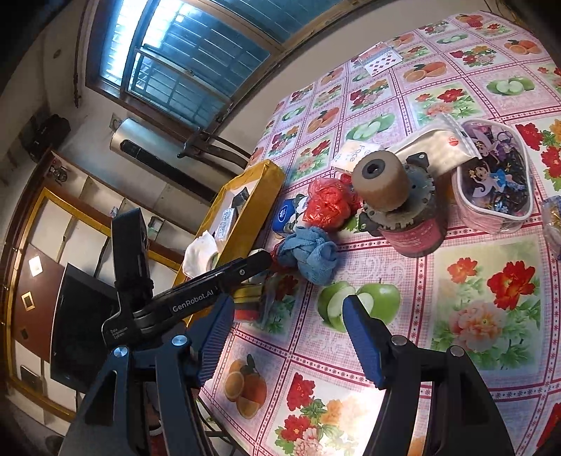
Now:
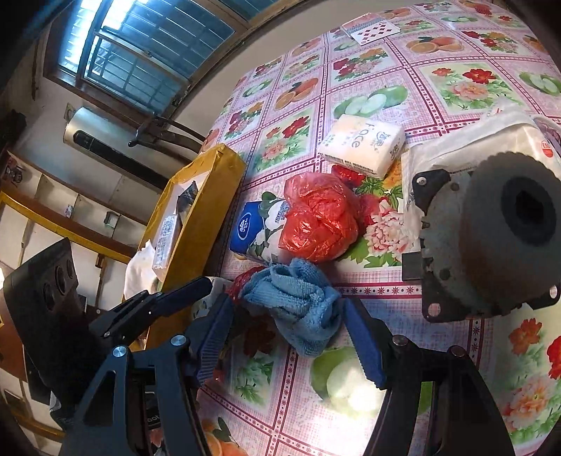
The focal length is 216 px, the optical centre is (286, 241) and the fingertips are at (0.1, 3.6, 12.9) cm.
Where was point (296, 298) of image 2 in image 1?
[308, 241]
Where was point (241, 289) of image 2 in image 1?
[278, 248]
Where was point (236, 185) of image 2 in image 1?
[278, 190]
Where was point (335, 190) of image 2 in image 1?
[336, 187]
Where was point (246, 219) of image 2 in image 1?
[284, 209]
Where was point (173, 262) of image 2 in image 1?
[229, 242]
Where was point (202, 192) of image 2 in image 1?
[253, 193]
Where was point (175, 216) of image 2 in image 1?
[232, 209]
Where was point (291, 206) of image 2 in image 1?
[311, 197]
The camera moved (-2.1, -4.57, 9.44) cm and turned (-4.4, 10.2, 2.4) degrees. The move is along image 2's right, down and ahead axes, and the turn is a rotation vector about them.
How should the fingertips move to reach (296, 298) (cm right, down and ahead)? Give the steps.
In image 1: (308, 241)
Lens distortion: small
With the camera's turn undone = (308, 241) rotated by (4.4, -10.2, -2.4) degrees = (269, 224)
Parallax in y = 224 − 298 = -74 px
Pixels from centre = 224 − 241 = -17 px
Depth = (focal length × move down − pixels from centre × move ahead) ÷ parallax = (216 × (-4.57) − (-17) × 9.44) ÷ (-74) = (-987.12 − (-160.48)) ÷ (-74) = -826.64 ÷ (-74) = 11.2 cm
Right of the camera = (x − centre x) × depth ÷ focal length = (296 − 286) × 11.2 ÷ 216 = 0.5 cm
Down from the camera = (y − centre y) × depth ÷ focal length = (298 − 241) × 11.2 ÷ 216 = 3.0 cm
Offset = (right, down, depth) − fingertips = (0.5, 3.0, 11.2) − (0.1, 3.6, 12.9) = (0.4, -0.6, -1.7) cm
If I closed now, would that point be between the fingertips? maybe
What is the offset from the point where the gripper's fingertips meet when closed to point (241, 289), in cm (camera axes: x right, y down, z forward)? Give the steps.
In image 1: (278, 248)
Lens distortion: small
With the camera's turn undone = (278, 248) rotated by (4.4, -10.2, -2.4) degrees = (239, 232)
Parallax in y = 232 − 289 = -57 px
Pixels from centre = 232 − 241 = -9 px
Depth = (focal length × move down − pixels from centre × move ahead) ÷ parallax = (216 × (-4.57) − (-9) × 9.44) ÷ (-57) = (-987.12 − (-84.96)) ÷ (-57) = -902.16 ÷ (-57) = 15.8 cm
Right of the camera = (x − centre x) × depth ÷ focal length = (241 − 286) × 15.8 ÷ 216 = -3.3 cm
Down from the camera = (y − centre y) × depth ÷ focal length = (289 − 241) × 15.8 ÷ 216 = 3.5 cm
Offset = (right, down, depth) − fingertips = (-3.3, 3.5, 15.8) − (0.1, 3.6, 12.9) = (-3.4, -0.1, 2.9) cm
If I closed now, would that point be between the fingertips? no
